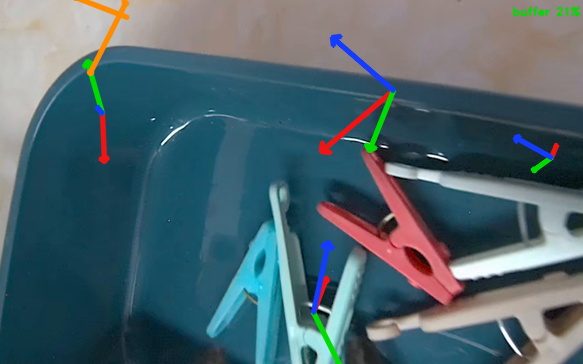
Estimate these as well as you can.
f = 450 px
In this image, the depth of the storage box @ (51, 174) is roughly 183 millimeters.
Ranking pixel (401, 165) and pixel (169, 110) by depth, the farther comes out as pixel (169, 110).
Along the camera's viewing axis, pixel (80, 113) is 176 millimeters out.
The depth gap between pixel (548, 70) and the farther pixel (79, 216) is 47 millimeters.
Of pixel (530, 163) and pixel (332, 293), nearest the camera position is pixel (530, 163).
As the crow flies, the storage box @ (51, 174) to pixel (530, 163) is 179 millimeters.
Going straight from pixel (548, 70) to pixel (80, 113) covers 176 millimeters.
